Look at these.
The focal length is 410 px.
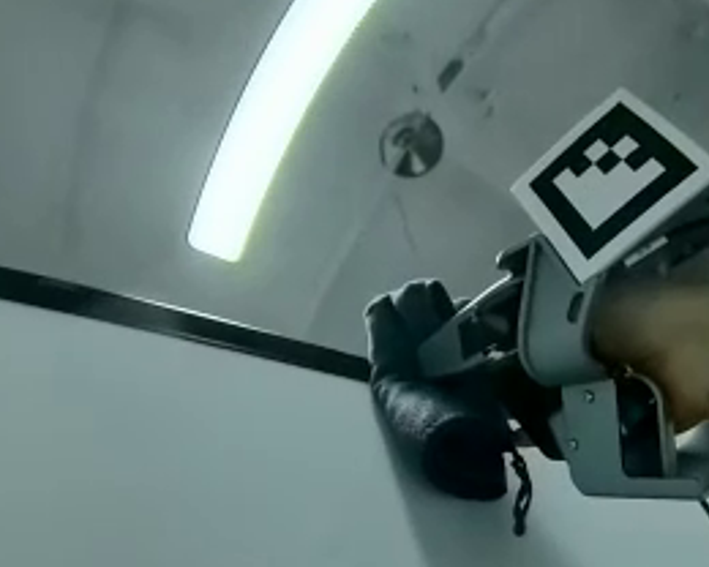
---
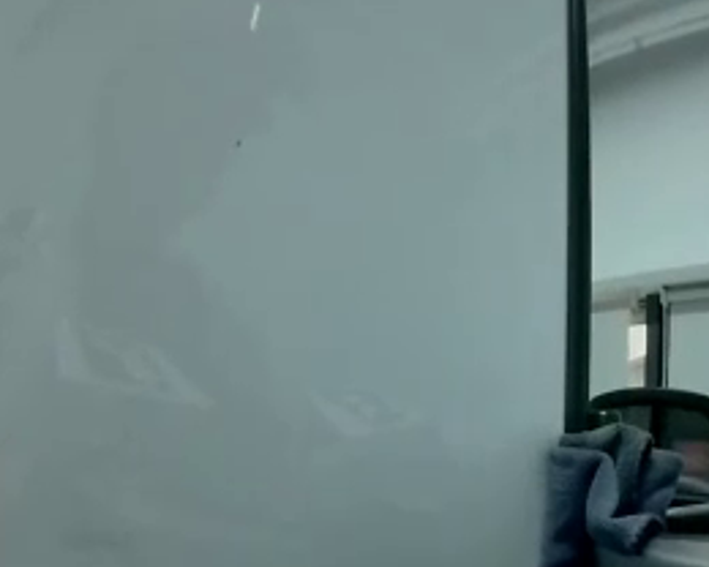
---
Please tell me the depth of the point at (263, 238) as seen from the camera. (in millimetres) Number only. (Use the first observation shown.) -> 2352
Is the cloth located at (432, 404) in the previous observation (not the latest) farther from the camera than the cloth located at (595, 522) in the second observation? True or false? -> true
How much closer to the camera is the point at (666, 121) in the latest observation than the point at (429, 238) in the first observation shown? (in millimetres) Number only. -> 871
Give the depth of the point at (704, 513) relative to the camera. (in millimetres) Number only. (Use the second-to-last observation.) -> 278
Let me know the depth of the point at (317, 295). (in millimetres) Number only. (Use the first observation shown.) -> 2535
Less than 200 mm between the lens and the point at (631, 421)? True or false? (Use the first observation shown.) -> true
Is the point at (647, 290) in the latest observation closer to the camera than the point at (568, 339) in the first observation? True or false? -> false
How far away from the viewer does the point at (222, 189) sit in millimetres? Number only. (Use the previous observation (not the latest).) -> 1398
